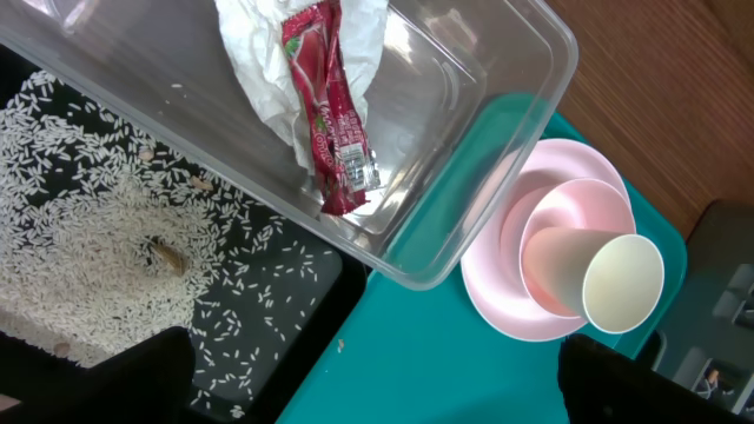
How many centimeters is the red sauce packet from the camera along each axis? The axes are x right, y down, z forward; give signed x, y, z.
(-4.2, -11.9, 24.4)
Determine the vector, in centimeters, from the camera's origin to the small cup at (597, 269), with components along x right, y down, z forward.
(16.7, 4.3, 29.0)
